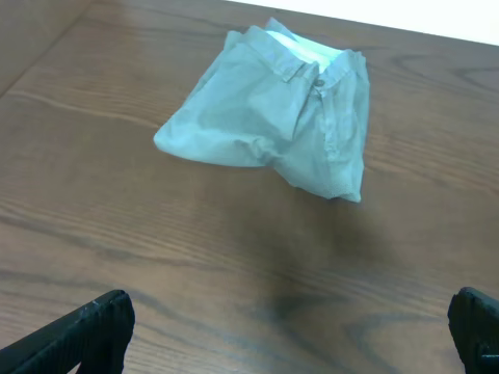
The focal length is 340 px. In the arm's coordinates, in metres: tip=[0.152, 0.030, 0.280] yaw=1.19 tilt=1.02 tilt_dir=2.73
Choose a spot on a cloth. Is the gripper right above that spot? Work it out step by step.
Cloth: pixel (272, 113)
Going straight down, the gripper lands at: (277, 372)
Gap right in the picture: about -0.017 m
Gap up in the picture: about 0.320 m
Picture right, in the arm's axes = (cos(yaw), sin(yaw)) = (cos(1.19), sin(1.19)) = (0.372, 0.928)
Picture up, in the arm's axes = (-sin(yaw), cos(yaw)) = (-0.928, 0.372)
Move = gap right * picture right + gap up * picture up = -0.017 * (0.372, 0.928) + 0.320 * (-0.928, 0.372) = (-0.303, 0.103) m
Target = tip + move = (0.152, 0.030) + (-0.303, 0.103) = (-0.151, 0.133) m
Distance to move = sqrt((-0.303)^2 + 0.103^2) = 0.320 m
Lined up (within 0.02 m)? 0.320 >= 0.02, so no
